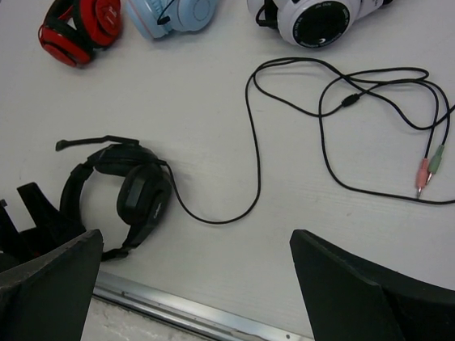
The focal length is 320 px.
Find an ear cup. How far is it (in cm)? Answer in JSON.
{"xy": [144, 8], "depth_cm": 47.6}
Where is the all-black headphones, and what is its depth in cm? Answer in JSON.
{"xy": [144, 195], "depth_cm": 41.0}
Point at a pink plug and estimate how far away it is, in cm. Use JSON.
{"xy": [421, 179], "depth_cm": 34.9}
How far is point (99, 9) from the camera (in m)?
0.52
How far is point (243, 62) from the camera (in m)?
0.47
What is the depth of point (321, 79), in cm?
42.2
